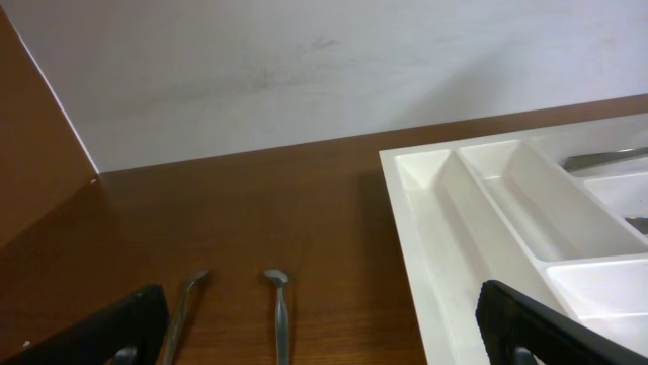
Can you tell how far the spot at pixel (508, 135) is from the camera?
about 40.6 centimetres
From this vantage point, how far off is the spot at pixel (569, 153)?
about 40.0 centimetres
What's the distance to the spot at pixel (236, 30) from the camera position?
about 53.7 centimetres
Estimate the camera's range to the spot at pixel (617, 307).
about 24.2 centimetres
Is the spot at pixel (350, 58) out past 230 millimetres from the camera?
yes
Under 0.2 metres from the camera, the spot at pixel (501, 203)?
no
